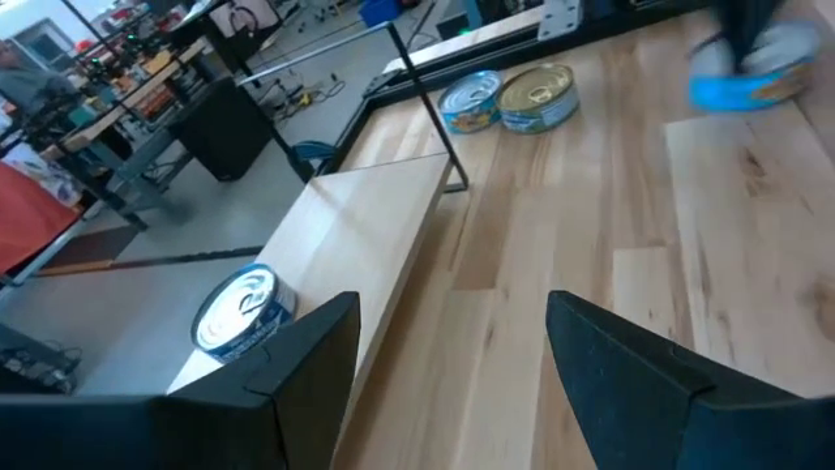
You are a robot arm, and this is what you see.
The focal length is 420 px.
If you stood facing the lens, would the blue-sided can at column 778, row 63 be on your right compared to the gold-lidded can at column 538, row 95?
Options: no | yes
no
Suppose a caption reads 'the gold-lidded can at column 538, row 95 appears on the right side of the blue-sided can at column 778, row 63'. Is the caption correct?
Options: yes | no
no
